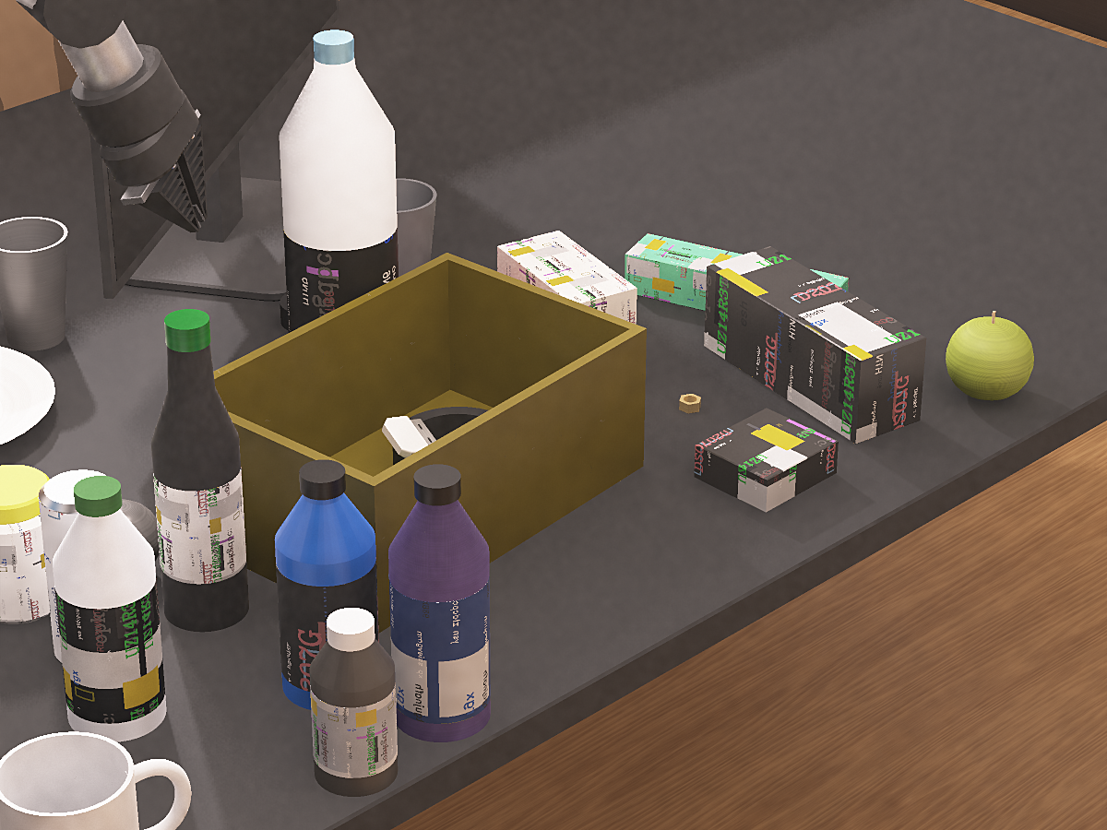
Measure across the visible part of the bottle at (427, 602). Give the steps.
True size ≈ 6.4 cm
Edges: (390, 604), (489, 601)
Apparent size = sqrt((489 - 390)^2 + (604 - 601)^2) = 99 px
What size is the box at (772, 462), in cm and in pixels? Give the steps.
True size ≈ 8.6 cm
Edges: (713, 435), (816, 483)
Apparent size = sqrt((816 - 713)^2 + (483 - 435)^2) = 114 px
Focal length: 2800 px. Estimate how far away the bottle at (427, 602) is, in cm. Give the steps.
Distance = focal length * true size / apparent size = 2800 * 6.4 / 99 = 181.0 cm
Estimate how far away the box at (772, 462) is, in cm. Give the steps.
Distance = focal length * true size / apparent size = 2800 * 8.6 / 114 = 211.2 cm
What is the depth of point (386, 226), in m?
2.142
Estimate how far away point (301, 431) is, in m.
2.122
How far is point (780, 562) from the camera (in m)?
2.036
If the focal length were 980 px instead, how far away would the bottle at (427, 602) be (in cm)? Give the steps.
Distance = focal length * true size / apparent size = 980 * 6.4 / 99 = 63.4 cm
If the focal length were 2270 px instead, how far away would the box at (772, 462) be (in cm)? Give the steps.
Distance = focal length * true size / apparent size = 2270 * 8.6 / 114 = 171.2 cm
